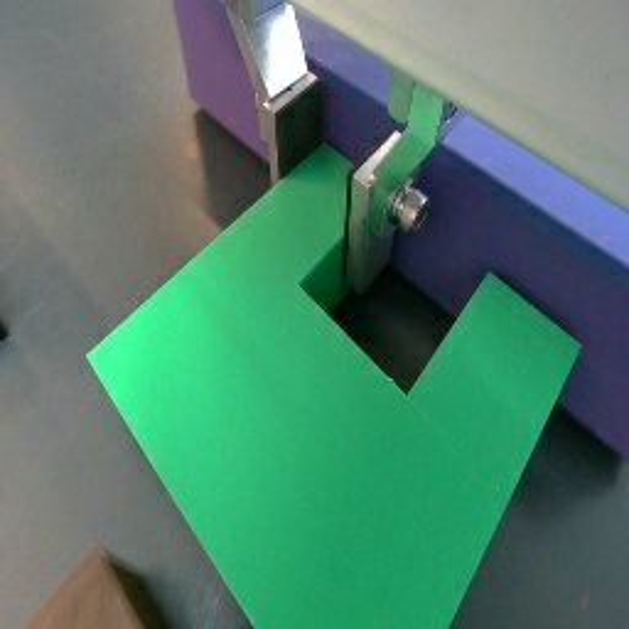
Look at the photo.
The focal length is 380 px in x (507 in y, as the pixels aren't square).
Q1. Would the surface at column 460, row 146 be farther from the viewpoint than the surface at column 146, row 168? Answer yes or no.
A1. no

Q2. Would the surface at column 573, row 512 be farther from the viewpoint than the surface at column 168, row 458? Answer yes or no.
A2. yes

Q3. How far does the surface at column 600, row 554 lie from the point of view of this shot? I need it in cm. Number only.
A3. 11.8

Q4. Camera distance of the surface at column 303, row 246? I need it in cm. Number only.
A4. 13.5

Q5. Please tell me the depth of the surface at column 472, row 305 as seen from the camera. I need it in cm. Number only.
A5. 12.2

Q6. So how far is the surface at column 168, row 458 from the surface at column 600, row 554? I need it in cm. Number only.
A6. 13.2

